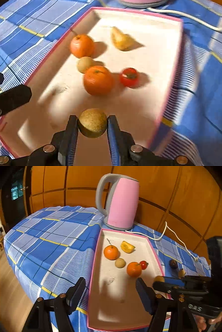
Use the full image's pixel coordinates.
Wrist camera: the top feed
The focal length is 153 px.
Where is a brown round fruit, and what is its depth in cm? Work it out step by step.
Location: (92, 122)
Opposite edges: (92, 108), (92, 138)
Size in pixels = 138 - 108 = 30 px
Physical size ~ 2.3 cm
Depth = focal length * physical size / size in pixels = 153 * 2.3 / 30 = 11.7 cm
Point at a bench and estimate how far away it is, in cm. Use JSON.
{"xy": [219, 79], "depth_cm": 16.9}
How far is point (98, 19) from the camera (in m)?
0.311
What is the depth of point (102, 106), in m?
0.196
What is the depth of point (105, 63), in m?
0.236
